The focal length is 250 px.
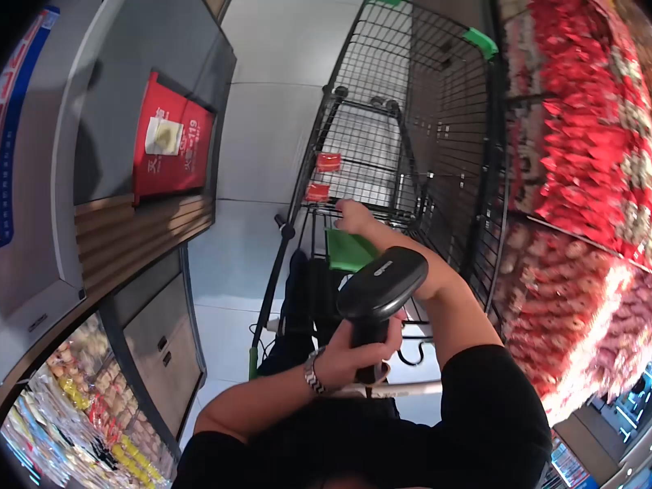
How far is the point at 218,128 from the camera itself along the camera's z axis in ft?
3.21

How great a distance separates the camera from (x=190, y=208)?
32.15 inches

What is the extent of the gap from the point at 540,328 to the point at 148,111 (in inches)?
40.97

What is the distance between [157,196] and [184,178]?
189 millimetres

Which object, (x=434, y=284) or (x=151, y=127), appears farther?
(x=151, y=127)

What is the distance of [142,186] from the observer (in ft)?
1.76

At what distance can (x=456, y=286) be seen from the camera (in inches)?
13.72

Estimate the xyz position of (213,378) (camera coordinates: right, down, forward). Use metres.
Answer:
(-0.744, 0.856, 1.341)

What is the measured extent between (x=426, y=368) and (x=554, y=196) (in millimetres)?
400

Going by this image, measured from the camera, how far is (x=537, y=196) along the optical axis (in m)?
0.37

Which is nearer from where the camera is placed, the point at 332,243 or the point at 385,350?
the point at 385,350

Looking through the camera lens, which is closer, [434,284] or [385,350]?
[385,350]

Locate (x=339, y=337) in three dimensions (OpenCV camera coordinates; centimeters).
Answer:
(1.5, 10.7, 27.3)

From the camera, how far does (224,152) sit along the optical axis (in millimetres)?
1045

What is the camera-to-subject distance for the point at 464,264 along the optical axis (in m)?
0.60

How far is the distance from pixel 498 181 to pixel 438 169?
0.828 feet

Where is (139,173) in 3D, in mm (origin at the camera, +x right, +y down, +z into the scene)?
(-493, -191, 507)

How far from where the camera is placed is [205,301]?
1218 mm

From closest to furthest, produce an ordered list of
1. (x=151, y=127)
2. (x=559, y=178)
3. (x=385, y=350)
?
(x=385, y=350) → (x=559, y=178) → (x=151, y=127)

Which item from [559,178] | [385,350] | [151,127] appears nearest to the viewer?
[385,350]

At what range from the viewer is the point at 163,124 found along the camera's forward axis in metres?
0.55

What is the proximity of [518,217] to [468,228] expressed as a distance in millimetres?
158

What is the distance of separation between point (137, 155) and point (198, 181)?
41.3 centimetres
